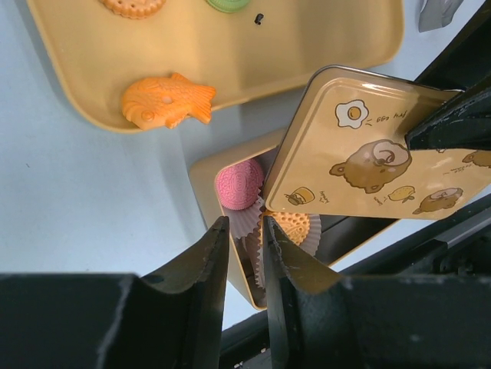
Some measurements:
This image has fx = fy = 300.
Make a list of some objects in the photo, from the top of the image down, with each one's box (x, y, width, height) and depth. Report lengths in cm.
yellow tray: [28, 0, 376, 133], 24.1 cm
orange fish toy: [121, 73, 95, 57], 18.3 cm
beige rectangular tin box: [189, 130, 204, 180], 28.7 cm
pink round cookie: [216, 159, 48, 51], 22.5 cm
paper baking cup: [223, 195, 41, 43], 22.5 cm
paper baking cup: [246, 214, 75, 74], 26.3 cm

